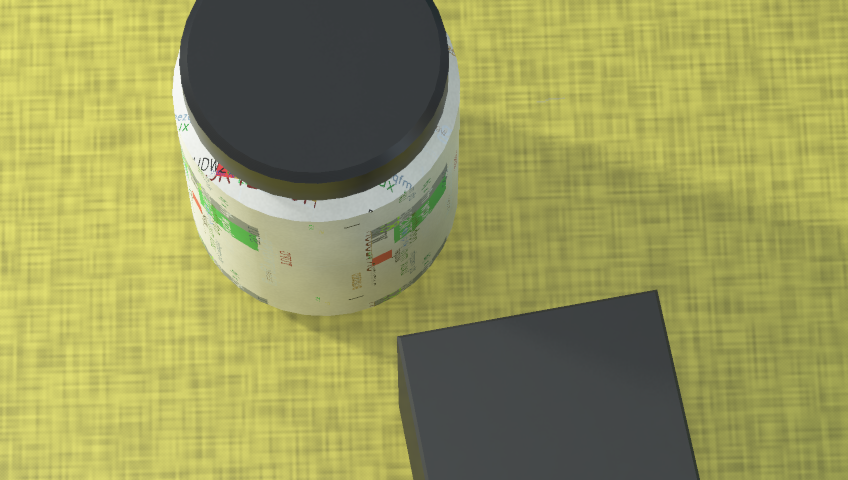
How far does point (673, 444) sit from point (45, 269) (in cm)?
17.9

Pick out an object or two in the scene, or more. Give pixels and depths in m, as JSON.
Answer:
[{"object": "jar", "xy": [319, 145], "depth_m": 0.819}]

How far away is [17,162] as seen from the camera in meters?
0.92

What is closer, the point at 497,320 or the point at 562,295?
the point at 497,320

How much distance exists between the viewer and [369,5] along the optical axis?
0.83m

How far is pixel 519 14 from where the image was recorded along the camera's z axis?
0.93m

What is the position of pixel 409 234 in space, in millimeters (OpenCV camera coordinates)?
(-4, -1, 865)

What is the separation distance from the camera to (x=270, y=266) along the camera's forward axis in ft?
2.85

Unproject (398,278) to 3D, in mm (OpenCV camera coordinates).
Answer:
(-6, 10, 889)

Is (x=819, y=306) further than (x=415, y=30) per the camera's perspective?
Yes

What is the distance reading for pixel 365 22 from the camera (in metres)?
0.83

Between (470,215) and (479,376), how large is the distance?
0.277 ft

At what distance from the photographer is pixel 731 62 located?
92.8cm

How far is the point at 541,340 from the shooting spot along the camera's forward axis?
2.761ft

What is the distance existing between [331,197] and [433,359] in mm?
47

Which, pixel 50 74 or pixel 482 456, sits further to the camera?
pixel 50 74

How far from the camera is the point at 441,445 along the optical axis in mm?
833

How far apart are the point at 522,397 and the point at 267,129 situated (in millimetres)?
89
